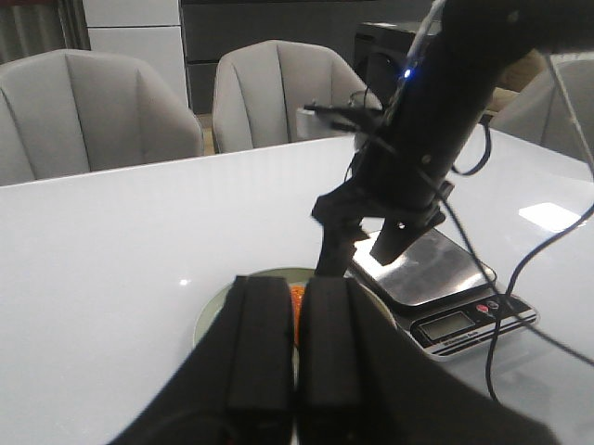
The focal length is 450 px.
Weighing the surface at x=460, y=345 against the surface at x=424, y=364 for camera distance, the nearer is the surface at x=424, y=364.
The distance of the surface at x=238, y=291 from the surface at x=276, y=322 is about 1.6 cm.
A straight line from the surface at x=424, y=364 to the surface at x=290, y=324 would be 2.8 cm long.
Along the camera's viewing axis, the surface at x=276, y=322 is 9.3 cm out.
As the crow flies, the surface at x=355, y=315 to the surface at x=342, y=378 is 1.8 cm.
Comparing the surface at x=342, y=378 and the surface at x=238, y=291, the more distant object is the surface at x=238, y=291.
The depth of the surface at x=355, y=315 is 9.8 cm.
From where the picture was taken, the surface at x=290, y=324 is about 9.4 cm away.
